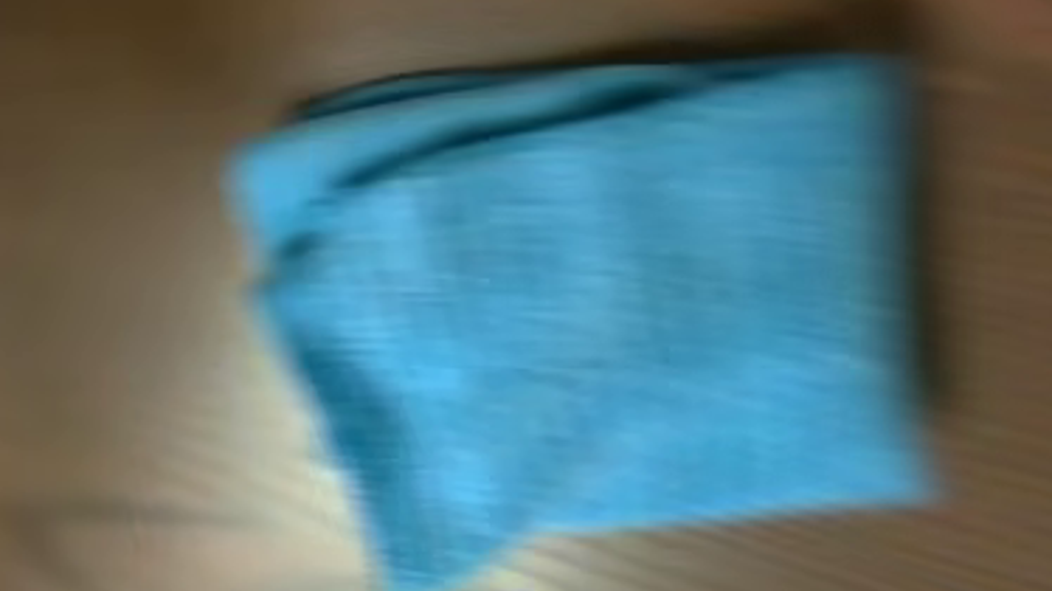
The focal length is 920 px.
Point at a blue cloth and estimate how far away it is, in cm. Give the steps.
Position in the image: (580, 251)
Opposite edges: (291, 359), (908, 242)
Apparent span = √((908 − 291)² + (359 − 242)²) = 628 px
True span ≈ 16.5 cm
Depth = focal length × true span ÷ apparent span = 920 × 16.5 ÷ 628 = 24.2 cm
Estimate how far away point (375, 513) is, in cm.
26.9
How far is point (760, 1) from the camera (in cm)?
21.5
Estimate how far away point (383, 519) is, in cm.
26.8
